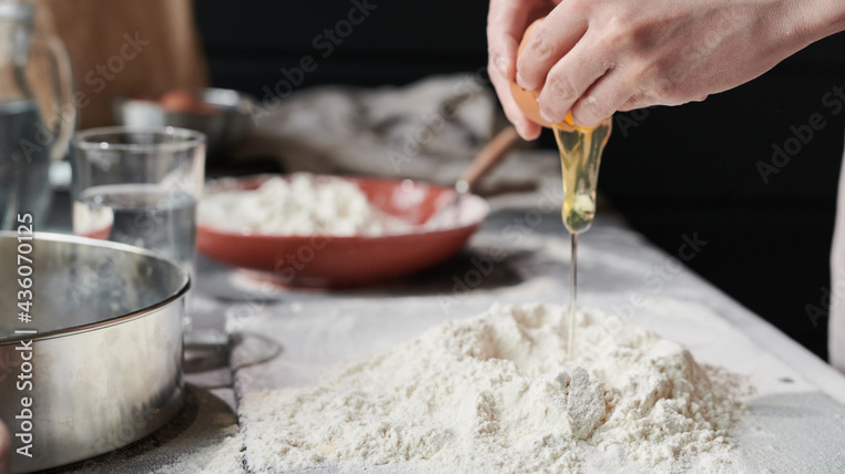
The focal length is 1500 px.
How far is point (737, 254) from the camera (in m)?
2.09
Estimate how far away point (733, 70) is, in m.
0.79
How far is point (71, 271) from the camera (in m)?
0.85
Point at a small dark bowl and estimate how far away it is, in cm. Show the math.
Position in the image: (207, 123)
Opposite edges: (112, 110), (253, 123)
Apparent size = √((253 − 112)² + (123 − 110)²) = 142 px
Physical size ≈ 13.5 cm
Depth = focal length × physical size / apparent size = 1500 × 13.5 / 142 = 142.6 cm
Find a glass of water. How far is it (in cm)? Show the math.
Position in the image: (139, 187)
Opposite edges: (72, 145), (195, 222)
Apparent size = √((195 − 72)² + (222 − 145)²) = 145 px
Physical size ≈ 9.2 cm
Depth = focal length × physical size / apparent size = 1500 × 9.2 / 145 = 95.2 cm
